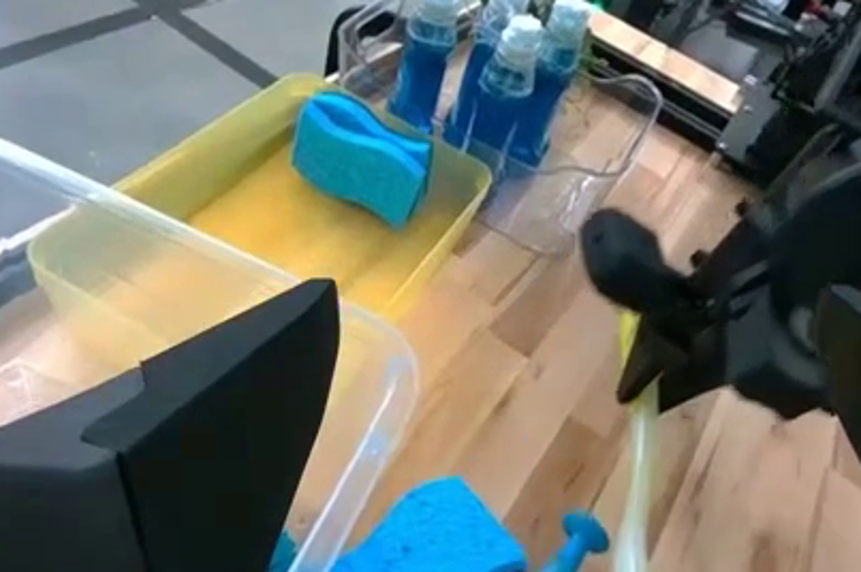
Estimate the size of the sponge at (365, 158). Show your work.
True size ~ 11.0 cm
Edge pixels: (297, 124), (425, 188)
Size in the image = sqrt((425 - 297)**2 + (188 - 124)**2) = 143 px
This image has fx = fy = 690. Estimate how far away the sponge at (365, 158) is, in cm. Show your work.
Depth = focal length * true size / size in the image = 690 * 11.0 / 143 = 53.1 cm
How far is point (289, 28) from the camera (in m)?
2.19
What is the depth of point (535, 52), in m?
0.52
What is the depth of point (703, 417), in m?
0.51
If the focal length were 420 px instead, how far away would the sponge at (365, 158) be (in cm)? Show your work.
Depth = focal length * true size / size in the image = 420 * 11.0 / 143 = 32.3 cm
